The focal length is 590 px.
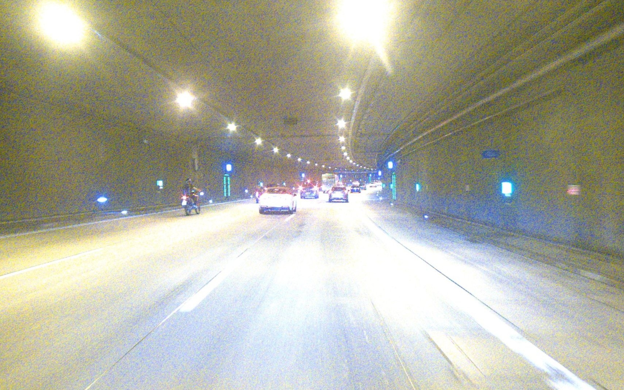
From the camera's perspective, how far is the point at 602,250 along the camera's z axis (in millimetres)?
11792

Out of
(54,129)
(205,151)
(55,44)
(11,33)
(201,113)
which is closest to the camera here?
(11,33)

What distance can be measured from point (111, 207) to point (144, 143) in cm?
554

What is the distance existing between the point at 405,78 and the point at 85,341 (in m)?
17.3

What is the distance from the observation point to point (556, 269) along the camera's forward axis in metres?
11.0

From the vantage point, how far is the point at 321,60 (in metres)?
17.8

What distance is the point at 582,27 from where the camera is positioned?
37.5 feet

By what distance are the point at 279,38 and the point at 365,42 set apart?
2367mm

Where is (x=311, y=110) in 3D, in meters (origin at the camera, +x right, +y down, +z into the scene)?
(-0.02, -4.08, 29.74)

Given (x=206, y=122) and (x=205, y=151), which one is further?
(x=205, y=151)

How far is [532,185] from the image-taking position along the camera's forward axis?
1571 cm

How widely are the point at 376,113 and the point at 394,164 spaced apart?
74.5 ft

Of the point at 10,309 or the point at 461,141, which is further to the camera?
the point at 461,141

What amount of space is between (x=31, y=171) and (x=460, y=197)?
16.5m

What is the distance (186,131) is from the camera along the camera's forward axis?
38978mm

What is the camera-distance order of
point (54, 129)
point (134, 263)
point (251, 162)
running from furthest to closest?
point (251, 162), point (54, 129), point (134, 263)

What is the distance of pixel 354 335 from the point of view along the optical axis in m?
6.02

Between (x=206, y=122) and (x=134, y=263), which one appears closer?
(x=134, y=263)

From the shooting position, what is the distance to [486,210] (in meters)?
20.3

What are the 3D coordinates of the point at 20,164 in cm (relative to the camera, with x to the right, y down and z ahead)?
(-1004, -100, 2053)

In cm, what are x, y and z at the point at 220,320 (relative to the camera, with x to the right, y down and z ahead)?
(-102, 134, 663)

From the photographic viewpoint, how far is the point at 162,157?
123 feet

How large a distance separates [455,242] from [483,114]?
6015 mm
